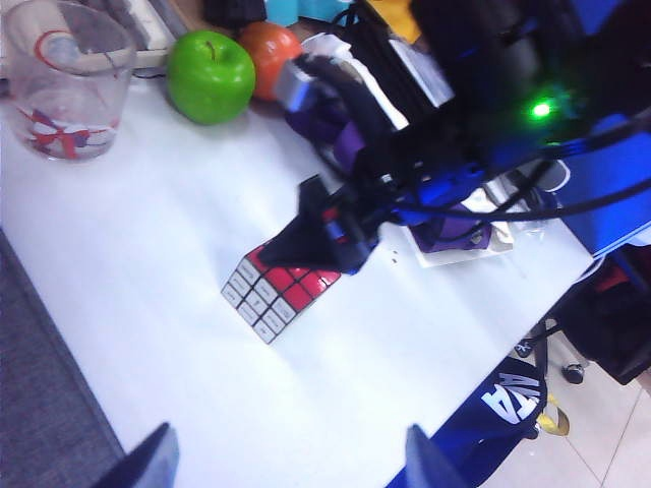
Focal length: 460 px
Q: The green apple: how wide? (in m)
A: approximately 0.078 metres
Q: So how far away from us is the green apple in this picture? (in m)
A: approximately 0.406 metres
